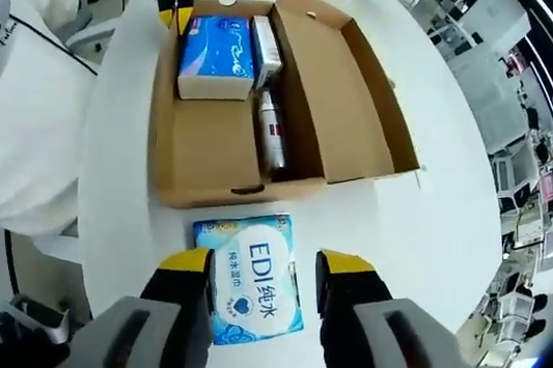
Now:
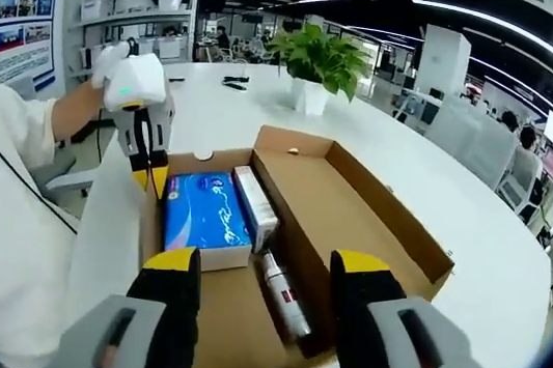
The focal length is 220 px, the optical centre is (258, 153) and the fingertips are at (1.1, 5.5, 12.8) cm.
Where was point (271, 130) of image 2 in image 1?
out of view
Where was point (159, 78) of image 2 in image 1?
out of view
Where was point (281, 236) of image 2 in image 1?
[281, 80]
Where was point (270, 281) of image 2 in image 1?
[262, 114]
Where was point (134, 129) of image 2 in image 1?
out of view
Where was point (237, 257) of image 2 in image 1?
[238, 89]
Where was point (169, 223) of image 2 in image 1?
[186, 53]
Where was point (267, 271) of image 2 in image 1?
[262, 105]
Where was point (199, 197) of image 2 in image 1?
[217, 34]
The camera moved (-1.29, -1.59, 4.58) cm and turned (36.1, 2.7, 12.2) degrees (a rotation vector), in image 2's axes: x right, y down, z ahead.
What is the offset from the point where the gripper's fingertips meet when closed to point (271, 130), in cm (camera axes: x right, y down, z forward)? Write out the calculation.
Same point in image 1: out of view, so can't triangulate
Estimated depth ≈ 33.8 cm
Right of the camera = (x − centre x) × depth / focal length = (271 − 258) × 33.8 / 220 = 2.0 cm
Down from the camera = (y − centre y) × depth / focal length = (130 − 153) × 33.8 / 220 = -3.5 cm
Offset = (right, down, depth) − fingertips = (2.0, -3.5, 33.8) − (1.1, 5.5, 12.8) = (0.9, -9.0, 21.0) cm
Would closing now pinch that exact spot? no
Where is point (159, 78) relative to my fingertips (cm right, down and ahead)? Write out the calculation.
Same point in image 1: out of view, so can't triangulate
Estimated depth ≈ 21.1 cm
Right of the camera ≈ -10.9 cm
Down from the camera ≈ -8.2 cm
Offset = (right, down, depth) − fingertips = (-10.9, -8.2, 21.1) − (1.1, 5.5, 12.8) = (-12.0, -13.7, 8.3) cm
Would closing now pinch that exact spot? no
